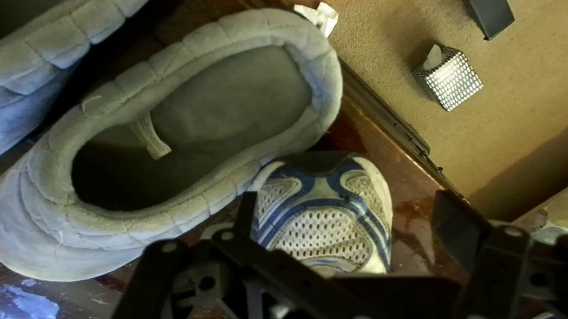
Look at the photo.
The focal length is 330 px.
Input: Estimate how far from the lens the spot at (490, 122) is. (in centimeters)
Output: 102.8 cm
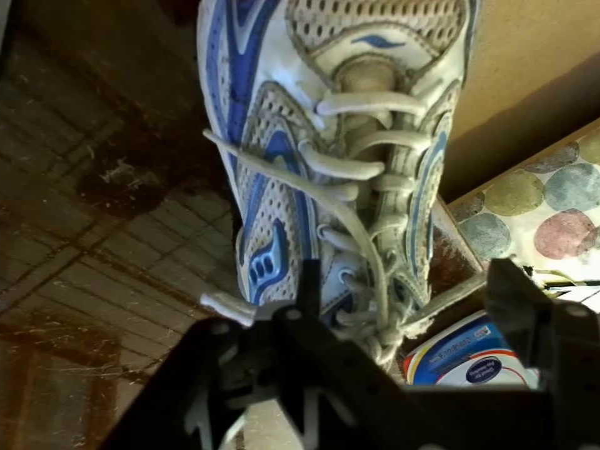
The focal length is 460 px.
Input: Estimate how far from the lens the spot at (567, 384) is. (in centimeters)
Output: 8.3 cm
